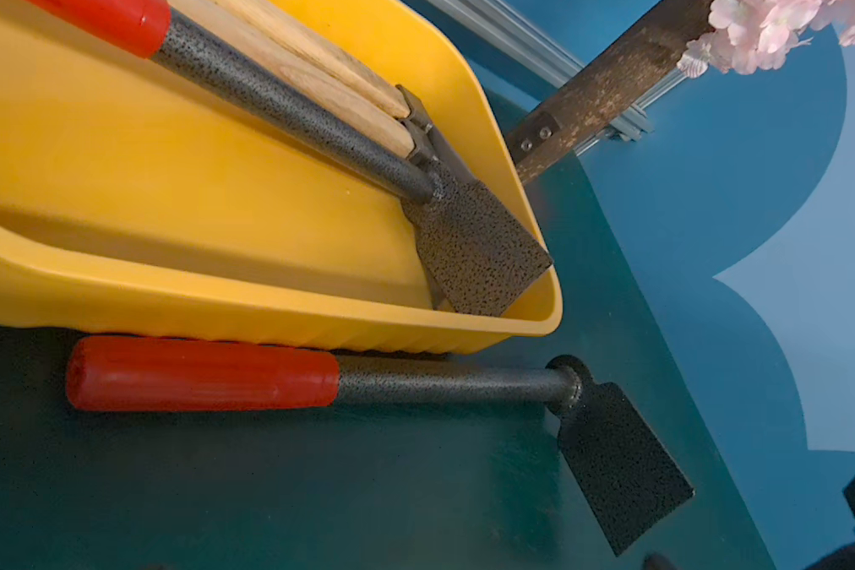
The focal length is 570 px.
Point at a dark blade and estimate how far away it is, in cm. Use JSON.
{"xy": [631, 483], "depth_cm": 35.8}
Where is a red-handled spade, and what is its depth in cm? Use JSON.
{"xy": [124, 374], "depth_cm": 19.7}
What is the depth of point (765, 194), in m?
0.69
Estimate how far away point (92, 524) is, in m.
0.19
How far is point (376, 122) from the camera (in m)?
0.35
